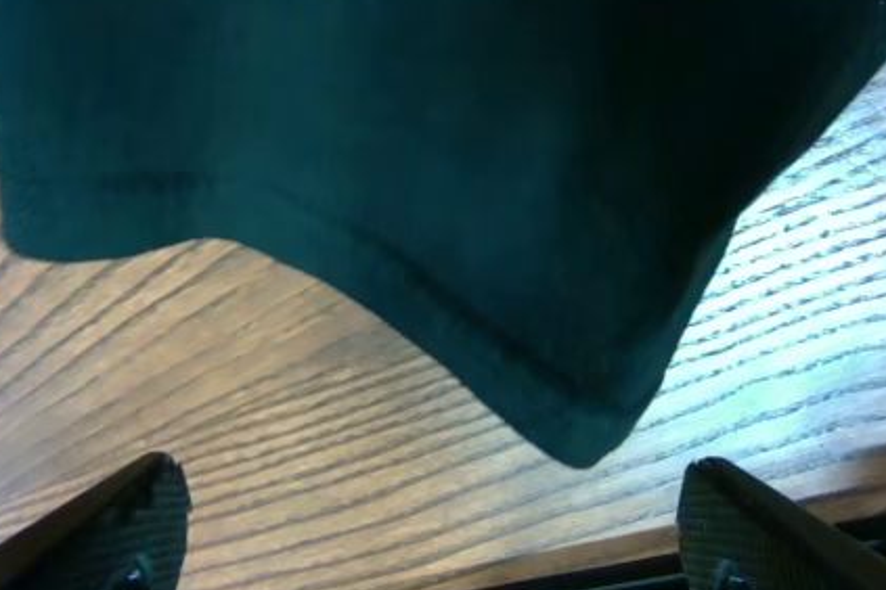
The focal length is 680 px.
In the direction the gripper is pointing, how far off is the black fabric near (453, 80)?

That'd be 2.1 inches.

